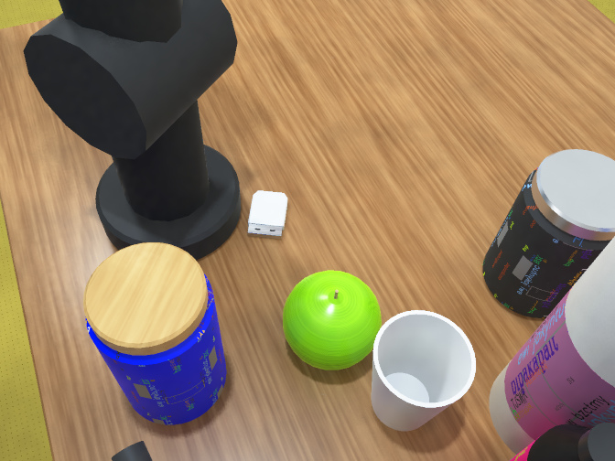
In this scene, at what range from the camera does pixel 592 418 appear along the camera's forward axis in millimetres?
363

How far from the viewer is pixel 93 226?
0.56 meters

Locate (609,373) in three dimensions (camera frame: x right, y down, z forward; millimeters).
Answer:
(168, 80, 325)

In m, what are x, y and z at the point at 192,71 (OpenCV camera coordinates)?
(-0.080, -0.110, 0.409)

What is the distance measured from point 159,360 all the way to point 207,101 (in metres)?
0.38

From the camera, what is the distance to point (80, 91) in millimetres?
393

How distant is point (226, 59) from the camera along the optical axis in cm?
44.4

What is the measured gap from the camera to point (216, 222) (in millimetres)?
529

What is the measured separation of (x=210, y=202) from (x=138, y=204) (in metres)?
0.06

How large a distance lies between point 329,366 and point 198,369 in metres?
0.11

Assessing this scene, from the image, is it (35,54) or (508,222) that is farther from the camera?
(508,222)

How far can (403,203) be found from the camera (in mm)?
596

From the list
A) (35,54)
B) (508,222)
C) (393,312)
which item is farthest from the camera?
(393,312)

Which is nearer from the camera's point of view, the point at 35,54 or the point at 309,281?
the point at 35,54

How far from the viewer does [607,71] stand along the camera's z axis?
0.73 meters

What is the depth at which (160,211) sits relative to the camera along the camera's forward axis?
1.694 ft

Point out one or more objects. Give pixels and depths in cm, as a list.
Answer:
- jar (558, 229): 43.3 cm
- cup (419, 369): 47.5 cm
- plug (267, 214): 57.0 cm

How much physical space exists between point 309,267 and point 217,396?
0.15m
